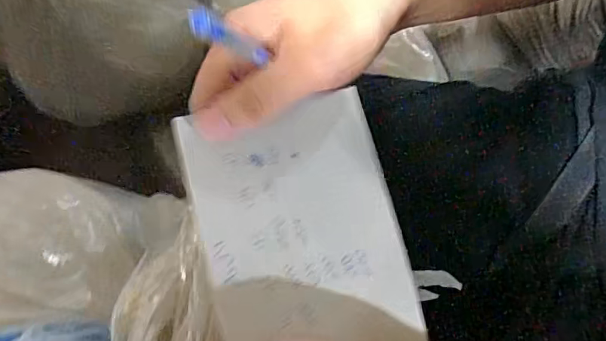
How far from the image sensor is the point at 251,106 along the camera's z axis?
0.235 m

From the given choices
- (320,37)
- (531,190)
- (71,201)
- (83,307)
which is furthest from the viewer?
(531,190)

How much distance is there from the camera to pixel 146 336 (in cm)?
23.8

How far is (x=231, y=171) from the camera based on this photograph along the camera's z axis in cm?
24.3

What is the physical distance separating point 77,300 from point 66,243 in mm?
39

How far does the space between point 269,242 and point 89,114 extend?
1.168ft

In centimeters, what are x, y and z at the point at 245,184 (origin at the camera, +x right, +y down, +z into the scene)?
(-2.9, 0.7, 24.3)

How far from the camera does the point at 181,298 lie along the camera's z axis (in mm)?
243

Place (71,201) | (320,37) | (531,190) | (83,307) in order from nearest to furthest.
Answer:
1. (320,37)
2. (83,307)
3. (71,201)
4. (531,190)

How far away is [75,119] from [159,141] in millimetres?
87

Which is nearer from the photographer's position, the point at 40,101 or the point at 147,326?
the point at 147,326

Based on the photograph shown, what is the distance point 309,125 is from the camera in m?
0.257

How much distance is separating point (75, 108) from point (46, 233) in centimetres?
26.1

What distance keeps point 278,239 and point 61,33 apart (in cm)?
32.7

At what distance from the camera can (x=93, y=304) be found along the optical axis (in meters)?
0.262

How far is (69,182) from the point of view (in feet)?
1.079

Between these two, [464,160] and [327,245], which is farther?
[464,160]

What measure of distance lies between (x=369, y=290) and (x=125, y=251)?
0.506 ft

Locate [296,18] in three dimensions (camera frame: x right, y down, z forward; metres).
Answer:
(-0.003, -0.074, 0.236)

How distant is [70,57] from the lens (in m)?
0.458

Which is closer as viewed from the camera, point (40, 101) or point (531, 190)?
point (531, 190)

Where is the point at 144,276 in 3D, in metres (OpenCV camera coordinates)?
(-0.084, 0.057, 0.254)

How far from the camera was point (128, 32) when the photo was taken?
429mm
